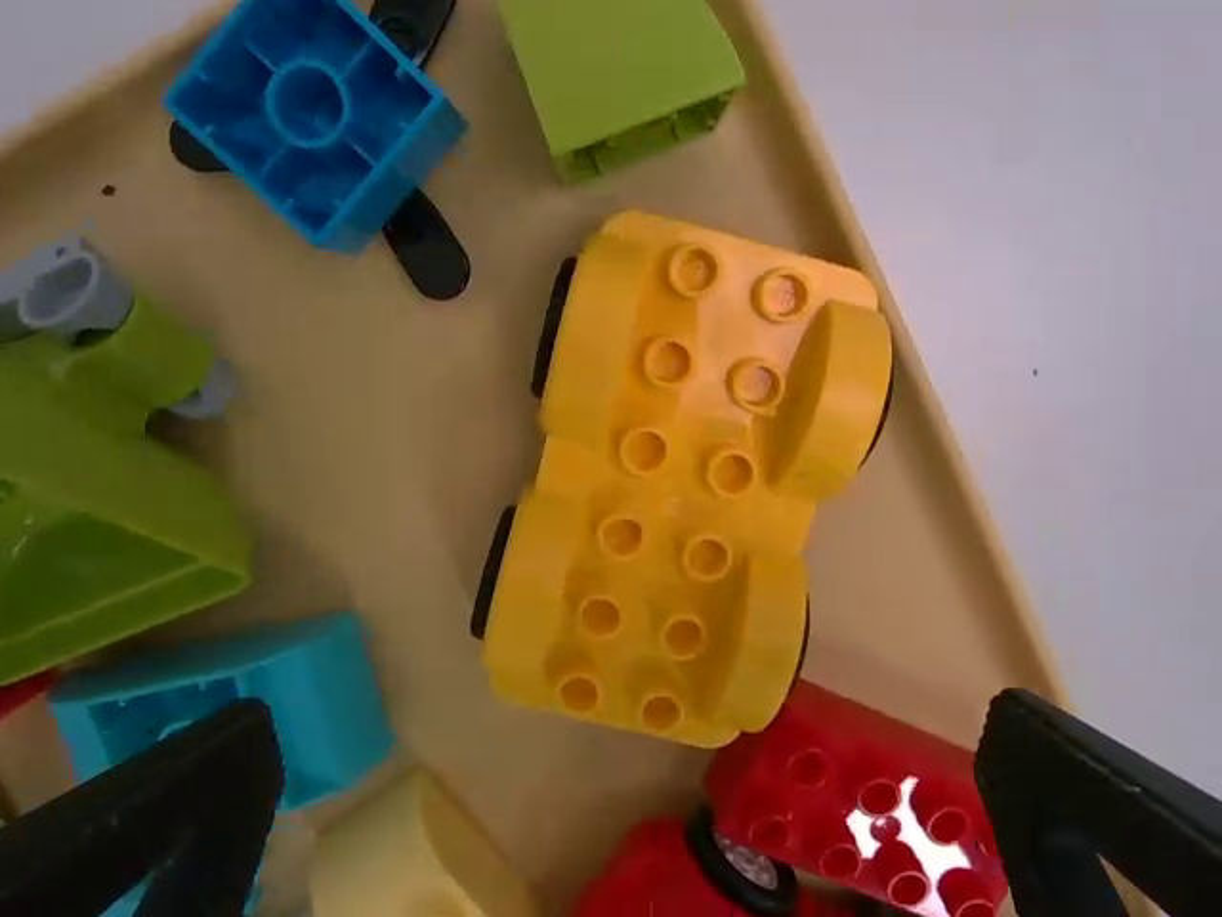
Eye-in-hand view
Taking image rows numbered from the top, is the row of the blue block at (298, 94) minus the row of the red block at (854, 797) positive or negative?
negative
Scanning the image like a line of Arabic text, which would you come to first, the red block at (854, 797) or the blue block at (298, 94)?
the red block
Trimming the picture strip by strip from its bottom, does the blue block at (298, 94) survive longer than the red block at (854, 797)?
yes
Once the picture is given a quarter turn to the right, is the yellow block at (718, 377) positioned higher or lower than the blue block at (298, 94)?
lower
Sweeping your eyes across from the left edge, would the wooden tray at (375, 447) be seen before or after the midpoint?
before
